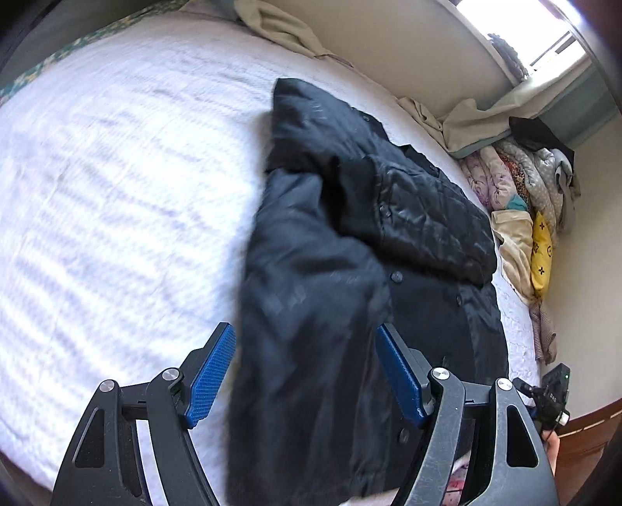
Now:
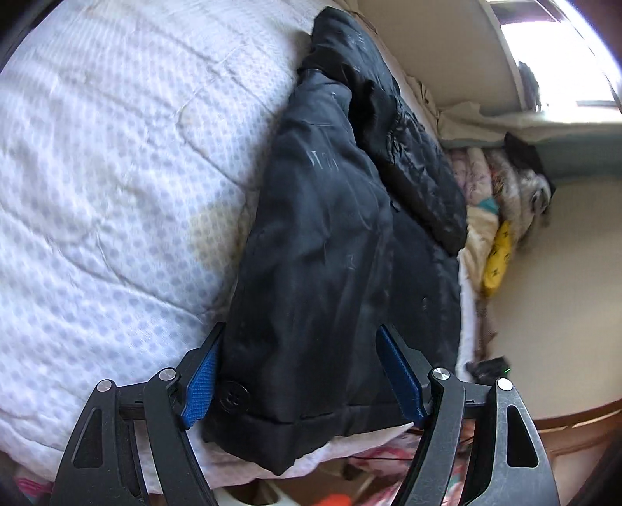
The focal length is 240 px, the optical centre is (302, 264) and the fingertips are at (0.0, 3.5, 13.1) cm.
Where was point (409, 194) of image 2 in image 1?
[412, 255]
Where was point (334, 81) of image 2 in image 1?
[298, 175]
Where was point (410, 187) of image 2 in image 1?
[411, 247]
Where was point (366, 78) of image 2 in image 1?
[331, 154]
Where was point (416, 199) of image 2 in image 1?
[422, 256]
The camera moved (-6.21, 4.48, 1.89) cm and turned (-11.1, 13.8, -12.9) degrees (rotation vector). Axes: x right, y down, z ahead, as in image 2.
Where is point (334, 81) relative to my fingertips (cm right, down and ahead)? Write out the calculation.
In image 1: (298, 175)
Lens distortion: too large to triangulate
Estimated depth ≈ 17.9 cm
Right of the camera ≈ 3.1 cm
Down from the camera ≈ -17.6 cm
Offset = (right, down, depth) - fingertips = (3.1, -17.6, 17.9) - (0.0, 3.5, 13.1) = (3.1, -21.1, 4.8) cm
Between the fingers? no
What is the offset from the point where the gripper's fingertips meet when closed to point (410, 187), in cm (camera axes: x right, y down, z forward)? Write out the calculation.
In image 1: (411, 247)
Lens distortion: too large to triangulate
Estimated depth ≈ 26.1 cm
Right of the camera ≈ 13.2 cm
Down from the camera ≈ -9.4 cm
Offset = (right, down, depth) - fingertips = (13.2, -9.4, 26.1) - (0.0, 3.5, 13.1) = (13.2, -12.9, 13.0) cm
Between the fingers? no
